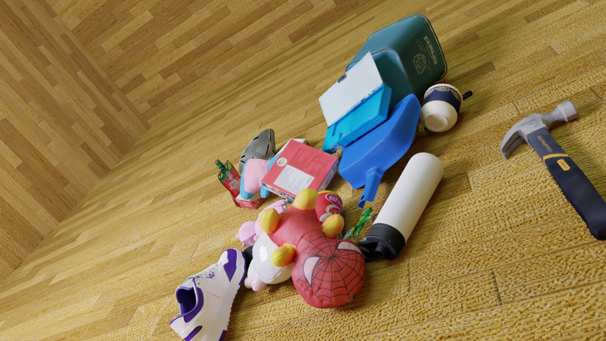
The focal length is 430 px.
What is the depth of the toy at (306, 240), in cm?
74.9
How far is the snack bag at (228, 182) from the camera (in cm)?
125.6
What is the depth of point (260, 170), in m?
1.26
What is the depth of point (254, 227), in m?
0.97
